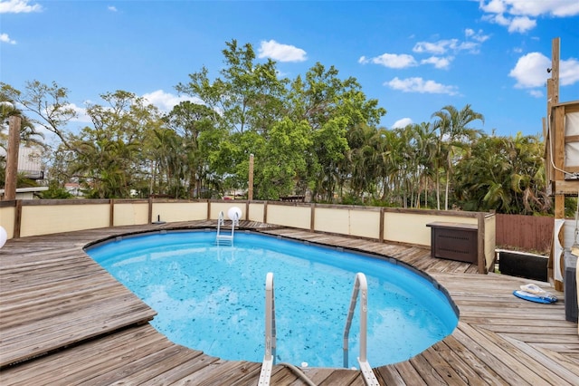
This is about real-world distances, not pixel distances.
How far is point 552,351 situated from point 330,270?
4.10 m

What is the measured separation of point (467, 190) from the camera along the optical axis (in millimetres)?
14094

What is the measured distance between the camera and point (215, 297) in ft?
15.1

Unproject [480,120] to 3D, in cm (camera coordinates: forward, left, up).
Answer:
(1334, -926, 353)

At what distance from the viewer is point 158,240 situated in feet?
27.2

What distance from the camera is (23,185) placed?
45.4 feet

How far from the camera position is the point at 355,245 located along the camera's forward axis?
680 centimetres

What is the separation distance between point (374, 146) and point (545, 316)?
46.0 ft

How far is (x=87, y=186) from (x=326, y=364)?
17815mm

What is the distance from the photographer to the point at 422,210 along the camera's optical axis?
6.32 meters

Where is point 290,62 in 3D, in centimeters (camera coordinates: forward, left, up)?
(1783, -9, 846)

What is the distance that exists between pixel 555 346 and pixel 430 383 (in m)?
1.32

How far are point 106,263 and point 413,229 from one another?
714 cm

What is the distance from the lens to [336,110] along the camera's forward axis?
637 inches

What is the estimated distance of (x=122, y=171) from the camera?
48.2 ft

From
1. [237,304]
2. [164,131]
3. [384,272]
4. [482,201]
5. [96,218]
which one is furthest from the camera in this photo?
[164,131]

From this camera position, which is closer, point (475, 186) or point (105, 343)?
point (105, 343)

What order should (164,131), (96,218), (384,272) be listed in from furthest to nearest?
1. (164,131)
2. (96,218)
3. (384,272)

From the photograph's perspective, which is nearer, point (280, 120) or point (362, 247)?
point (362, 247)

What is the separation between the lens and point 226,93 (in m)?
15.5

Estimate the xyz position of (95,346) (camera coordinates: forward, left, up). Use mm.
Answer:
(2250, 1585, -1252)

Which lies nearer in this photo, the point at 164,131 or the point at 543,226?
the point at 543,226

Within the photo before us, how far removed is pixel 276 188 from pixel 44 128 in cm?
1463
